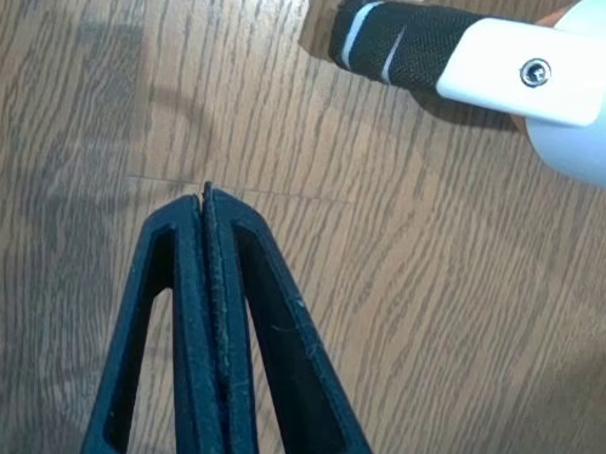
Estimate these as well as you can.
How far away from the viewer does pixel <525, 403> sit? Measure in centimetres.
47.8 centimetres
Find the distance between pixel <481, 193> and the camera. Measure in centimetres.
43.0 centimetres
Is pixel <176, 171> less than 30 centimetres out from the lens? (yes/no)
No
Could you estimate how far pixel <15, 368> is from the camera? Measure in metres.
0.427 metres
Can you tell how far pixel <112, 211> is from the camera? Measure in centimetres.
40.5 centimetres
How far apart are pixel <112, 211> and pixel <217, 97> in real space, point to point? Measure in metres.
0.081 metres
